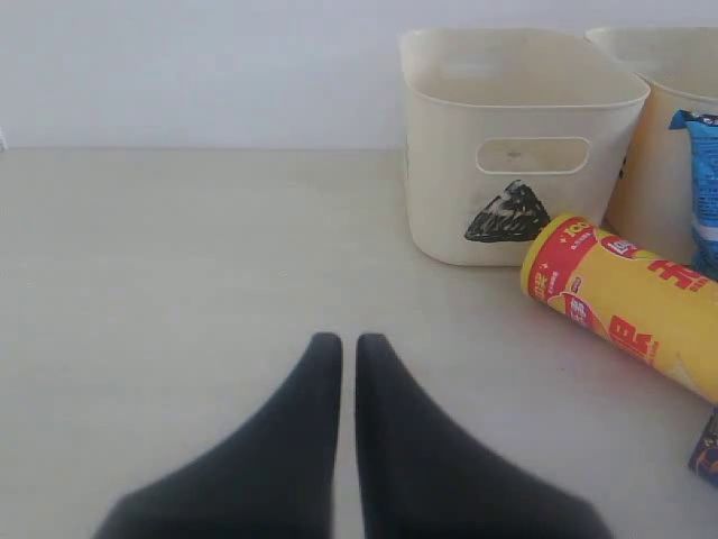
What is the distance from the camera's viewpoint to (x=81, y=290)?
45.1cm

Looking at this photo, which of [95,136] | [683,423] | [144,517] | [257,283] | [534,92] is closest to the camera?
[144,517]

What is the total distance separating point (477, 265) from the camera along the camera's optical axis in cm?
47.0

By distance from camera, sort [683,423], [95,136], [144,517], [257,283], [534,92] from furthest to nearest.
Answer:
[95,136] → [534,92] → [257,283] → [683,423] → [144,517]

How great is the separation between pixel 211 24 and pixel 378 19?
181 mm

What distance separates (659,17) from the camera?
595mm

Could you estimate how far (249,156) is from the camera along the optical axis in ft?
2.189

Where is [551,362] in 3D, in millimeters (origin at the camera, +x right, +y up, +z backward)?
(133, -81, -381)

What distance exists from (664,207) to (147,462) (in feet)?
1.364

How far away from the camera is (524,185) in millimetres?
419

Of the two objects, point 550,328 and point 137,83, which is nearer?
point 550,328

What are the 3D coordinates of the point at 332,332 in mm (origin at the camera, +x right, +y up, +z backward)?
(-18, -65, -403)

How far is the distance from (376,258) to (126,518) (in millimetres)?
435

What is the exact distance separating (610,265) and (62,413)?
359 millimetres

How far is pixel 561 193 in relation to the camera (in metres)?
0.423

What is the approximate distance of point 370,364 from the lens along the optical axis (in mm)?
103

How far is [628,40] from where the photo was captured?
0.582 m

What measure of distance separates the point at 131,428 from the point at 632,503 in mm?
286

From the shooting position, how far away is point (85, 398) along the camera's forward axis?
0.358m

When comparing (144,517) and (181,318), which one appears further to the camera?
(181,318)

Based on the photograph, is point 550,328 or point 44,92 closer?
point 550,328

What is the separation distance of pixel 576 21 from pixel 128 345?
1.788 feet

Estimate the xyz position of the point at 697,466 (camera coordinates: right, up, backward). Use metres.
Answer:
(0.188, -0.123, -0.307)
